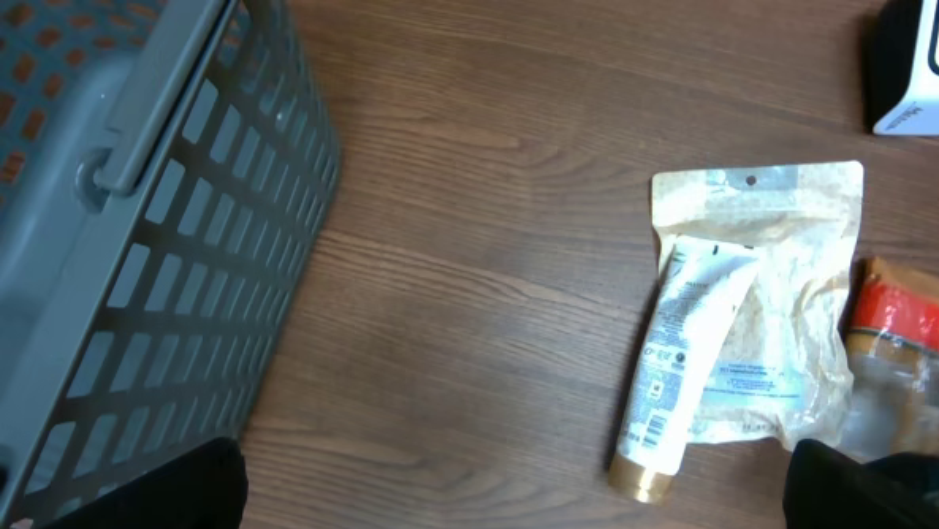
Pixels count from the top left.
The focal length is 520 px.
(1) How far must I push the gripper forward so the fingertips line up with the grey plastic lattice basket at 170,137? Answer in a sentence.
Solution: The remaining forward travel before the fingers are even with the grey plastic lattice basket at 170,137 is 4.9 inches.
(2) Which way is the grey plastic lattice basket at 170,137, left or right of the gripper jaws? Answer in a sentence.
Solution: With respect to the fingers, the grey plastic lattice basket at 170,137 is located on the left.
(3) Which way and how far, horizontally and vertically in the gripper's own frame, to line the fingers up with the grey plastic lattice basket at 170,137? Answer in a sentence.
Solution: The gripper should go 5.0 inches to the left and 1.5 inches up.
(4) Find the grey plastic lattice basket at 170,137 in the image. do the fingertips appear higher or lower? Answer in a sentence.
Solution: The fingertips are lower in the image.
